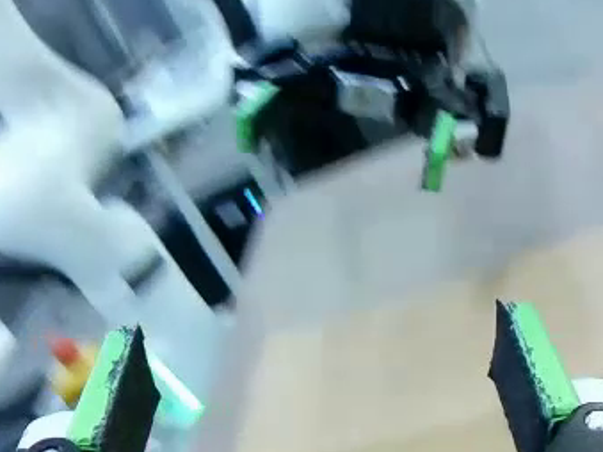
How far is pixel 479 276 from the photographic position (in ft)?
1.807

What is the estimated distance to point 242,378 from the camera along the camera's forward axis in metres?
0.610

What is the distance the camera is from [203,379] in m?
0.754

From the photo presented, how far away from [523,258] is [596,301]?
4.29 inches

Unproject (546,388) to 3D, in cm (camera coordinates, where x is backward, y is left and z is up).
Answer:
(-11.1, -4.5, -3.0)

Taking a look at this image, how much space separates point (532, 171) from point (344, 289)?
0.238m

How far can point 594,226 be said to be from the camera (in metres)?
0.510

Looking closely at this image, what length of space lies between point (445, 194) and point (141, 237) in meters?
0.354

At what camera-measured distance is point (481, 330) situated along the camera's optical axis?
48.2 centimetres

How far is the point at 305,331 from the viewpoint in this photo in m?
0.622

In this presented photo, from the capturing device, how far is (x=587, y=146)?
63.9 centimetres

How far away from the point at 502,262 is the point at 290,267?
0.286 meters

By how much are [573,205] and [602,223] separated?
0.177 ft

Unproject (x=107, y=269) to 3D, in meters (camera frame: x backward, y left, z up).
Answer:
(-0.692, 0.213, -0.049)

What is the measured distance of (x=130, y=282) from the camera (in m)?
0.715

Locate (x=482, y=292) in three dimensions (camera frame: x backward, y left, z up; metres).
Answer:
(-0.526, -0.151, -0.057)

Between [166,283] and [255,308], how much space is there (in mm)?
117

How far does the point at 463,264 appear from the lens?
583 millimetres
